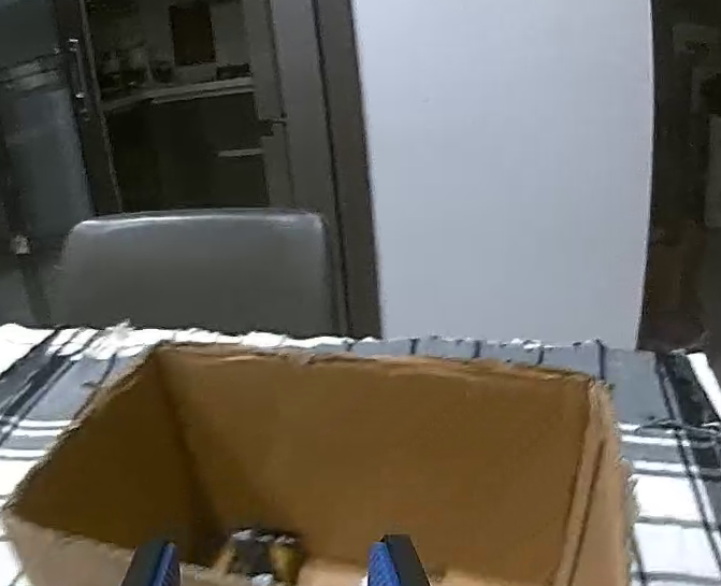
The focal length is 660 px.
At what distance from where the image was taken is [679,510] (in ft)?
1.33

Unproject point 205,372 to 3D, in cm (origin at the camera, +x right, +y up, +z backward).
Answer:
(-8.2, -4.2, -34.2)

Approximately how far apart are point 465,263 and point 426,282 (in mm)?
100

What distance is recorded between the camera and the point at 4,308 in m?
1.90

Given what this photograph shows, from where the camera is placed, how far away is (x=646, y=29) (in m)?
1.15

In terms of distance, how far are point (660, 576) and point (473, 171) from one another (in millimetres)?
1077

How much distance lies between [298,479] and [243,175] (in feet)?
10.81

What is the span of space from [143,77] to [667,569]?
3928 millimetres

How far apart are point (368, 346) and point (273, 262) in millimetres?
158

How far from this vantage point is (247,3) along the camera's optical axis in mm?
1533

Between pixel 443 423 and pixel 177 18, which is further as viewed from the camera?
pixel 177 18

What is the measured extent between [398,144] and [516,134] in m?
0.24

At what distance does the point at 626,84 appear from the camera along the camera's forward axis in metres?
1.20

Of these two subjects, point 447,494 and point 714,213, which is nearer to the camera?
point 447,494

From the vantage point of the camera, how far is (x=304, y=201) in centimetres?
164.4

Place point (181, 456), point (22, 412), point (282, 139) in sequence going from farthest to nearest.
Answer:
point (282, 139) → point (22, 412) → point (181, 456)

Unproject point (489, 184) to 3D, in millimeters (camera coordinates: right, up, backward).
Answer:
(269, 227, -1349)

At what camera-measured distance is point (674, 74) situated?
3.14 m

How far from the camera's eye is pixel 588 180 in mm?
1300

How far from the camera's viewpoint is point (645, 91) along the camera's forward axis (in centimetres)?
119.9

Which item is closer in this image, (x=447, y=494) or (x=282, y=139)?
(x=447, y=494)

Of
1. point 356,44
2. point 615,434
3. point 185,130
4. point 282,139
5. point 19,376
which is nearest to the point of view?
point 615,434

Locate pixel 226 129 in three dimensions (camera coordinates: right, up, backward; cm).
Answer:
(-69.9, 88.8, -344.1)
